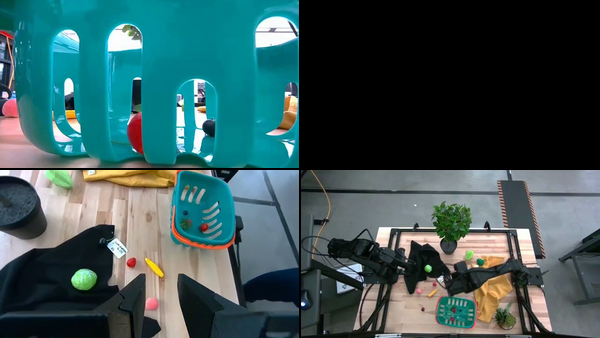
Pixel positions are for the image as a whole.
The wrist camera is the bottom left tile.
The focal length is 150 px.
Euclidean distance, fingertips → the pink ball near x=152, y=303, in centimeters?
approx 26.9 cm

